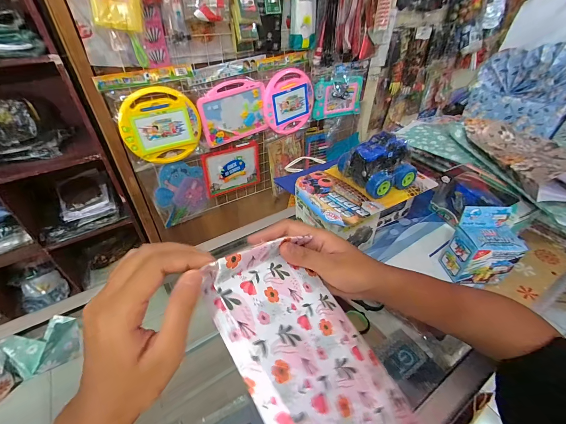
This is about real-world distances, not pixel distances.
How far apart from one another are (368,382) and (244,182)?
1.258 metres

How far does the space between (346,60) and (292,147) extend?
1.504ft

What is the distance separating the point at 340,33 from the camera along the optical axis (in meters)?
1.131

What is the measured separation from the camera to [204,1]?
2.747ft

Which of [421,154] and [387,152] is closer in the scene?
[387,152]

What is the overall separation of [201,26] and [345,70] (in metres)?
0.681

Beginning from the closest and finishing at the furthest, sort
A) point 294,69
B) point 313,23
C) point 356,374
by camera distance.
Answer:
point 356,374, point 313,23, point 294,69

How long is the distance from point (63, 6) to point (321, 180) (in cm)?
87.3

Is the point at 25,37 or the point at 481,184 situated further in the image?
the point at 25,37

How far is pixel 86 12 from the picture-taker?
2.515 ft

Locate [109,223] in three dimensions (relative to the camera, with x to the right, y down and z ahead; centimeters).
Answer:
(-75.1, 5.1, 117.2)

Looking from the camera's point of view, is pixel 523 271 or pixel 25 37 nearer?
pixel 523 271

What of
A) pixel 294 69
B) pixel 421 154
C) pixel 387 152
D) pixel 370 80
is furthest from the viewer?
pixel 370 80

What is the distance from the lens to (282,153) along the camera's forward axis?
139.5 centimetres

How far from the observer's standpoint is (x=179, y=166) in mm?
1171

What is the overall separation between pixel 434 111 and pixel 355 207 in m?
2.427

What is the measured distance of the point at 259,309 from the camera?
0.196 m

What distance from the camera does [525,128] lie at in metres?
0.658

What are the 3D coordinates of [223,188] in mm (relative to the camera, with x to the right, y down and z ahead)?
(-298, -114, 1350)

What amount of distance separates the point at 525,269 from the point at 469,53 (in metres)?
2.044

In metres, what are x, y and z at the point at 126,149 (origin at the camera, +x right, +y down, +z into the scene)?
(-0.586, -0.233, 1.021)

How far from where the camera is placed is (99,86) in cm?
87.5

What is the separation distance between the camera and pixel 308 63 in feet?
3.919
